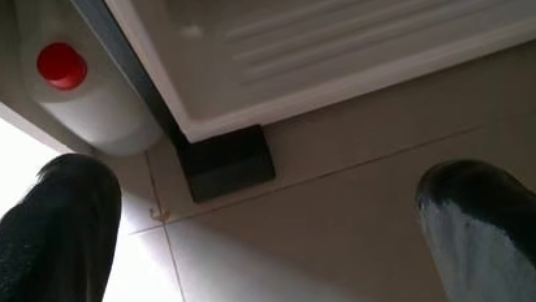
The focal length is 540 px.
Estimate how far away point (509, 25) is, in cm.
62.7
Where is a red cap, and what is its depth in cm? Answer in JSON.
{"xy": [72, 74], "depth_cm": 48.1}
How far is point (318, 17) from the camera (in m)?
0.626
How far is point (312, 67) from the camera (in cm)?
61.9
